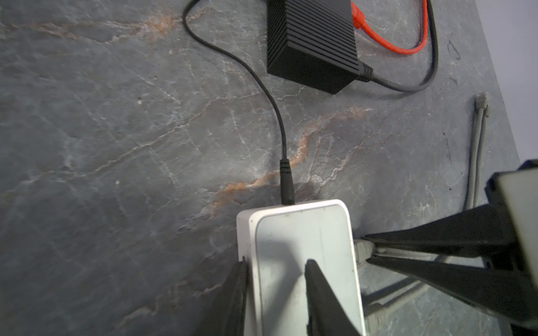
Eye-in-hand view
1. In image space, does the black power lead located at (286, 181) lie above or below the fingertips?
Above
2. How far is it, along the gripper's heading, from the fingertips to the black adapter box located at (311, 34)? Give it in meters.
Approximately 0.090 m
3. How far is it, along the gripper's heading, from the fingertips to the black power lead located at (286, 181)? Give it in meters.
Approximately 0.041 m
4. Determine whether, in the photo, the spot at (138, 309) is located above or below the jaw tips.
Below
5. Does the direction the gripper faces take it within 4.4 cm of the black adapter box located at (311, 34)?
No
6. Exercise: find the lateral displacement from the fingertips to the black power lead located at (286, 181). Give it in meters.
Right: 0.010 m
